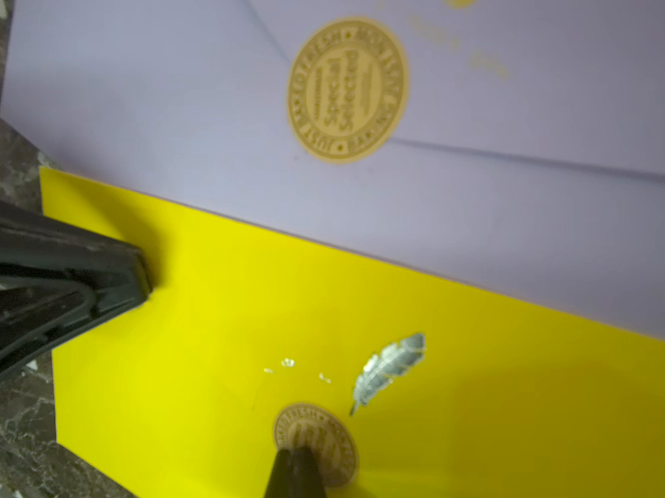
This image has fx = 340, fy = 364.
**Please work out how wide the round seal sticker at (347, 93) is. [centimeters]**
2.5 centimeters

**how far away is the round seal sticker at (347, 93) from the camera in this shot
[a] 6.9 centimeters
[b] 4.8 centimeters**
[a]

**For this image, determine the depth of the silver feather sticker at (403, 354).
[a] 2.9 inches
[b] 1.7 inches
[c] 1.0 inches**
[a]

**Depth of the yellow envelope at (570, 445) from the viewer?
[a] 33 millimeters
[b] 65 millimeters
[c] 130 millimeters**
[b]

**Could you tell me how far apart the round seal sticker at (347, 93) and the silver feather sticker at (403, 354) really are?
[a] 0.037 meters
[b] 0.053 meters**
[b]

